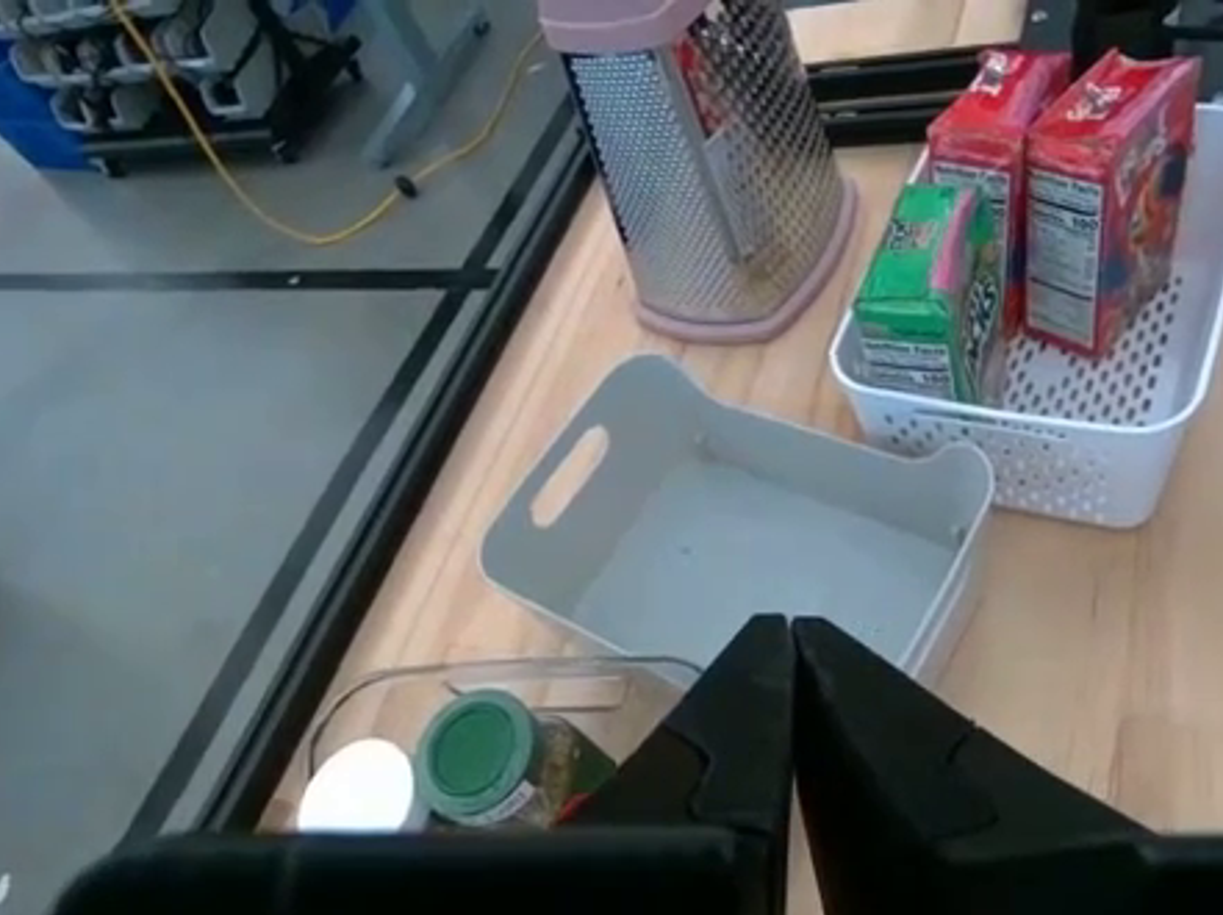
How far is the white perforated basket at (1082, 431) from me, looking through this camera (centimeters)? roughly 33.9 centimeters
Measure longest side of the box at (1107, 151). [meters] roughly 0.133 meters
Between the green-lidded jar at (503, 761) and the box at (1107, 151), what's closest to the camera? the green-lidded jar
